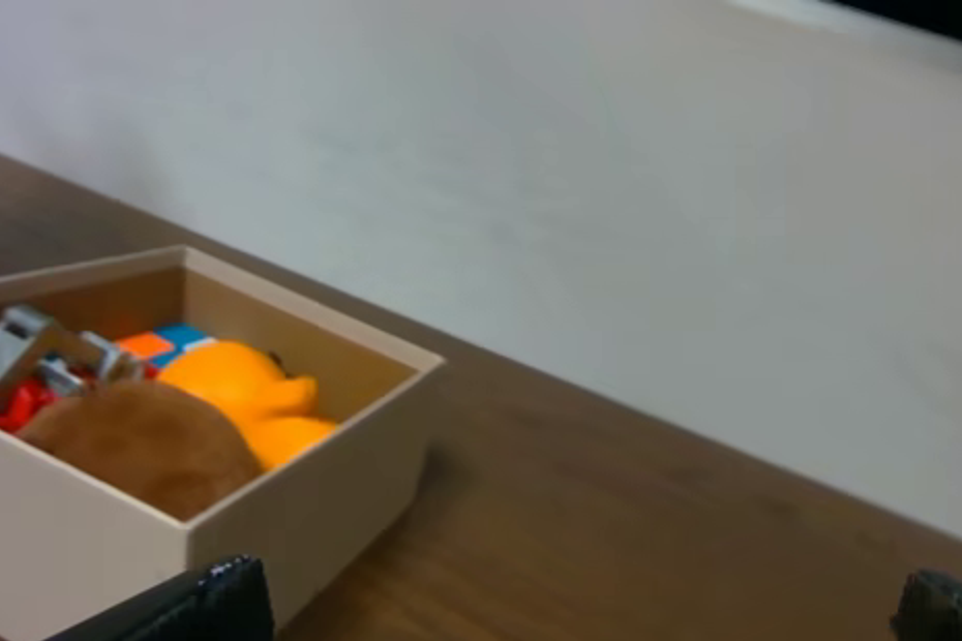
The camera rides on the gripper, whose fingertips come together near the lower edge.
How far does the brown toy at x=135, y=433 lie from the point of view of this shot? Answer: 10.2 inches
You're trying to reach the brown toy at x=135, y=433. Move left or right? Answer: left
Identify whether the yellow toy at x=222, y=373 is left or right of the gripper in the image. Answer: left
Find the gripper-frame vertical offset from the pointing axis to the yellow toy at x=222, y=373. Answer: down: 3.0 inches
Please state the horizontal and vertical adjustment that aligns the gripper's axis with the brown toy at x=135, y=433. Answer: left: 6.8 inches, then down: 2.3 inches
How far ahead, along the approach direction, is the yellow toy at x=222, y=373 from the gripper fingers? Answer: 9.6 inches
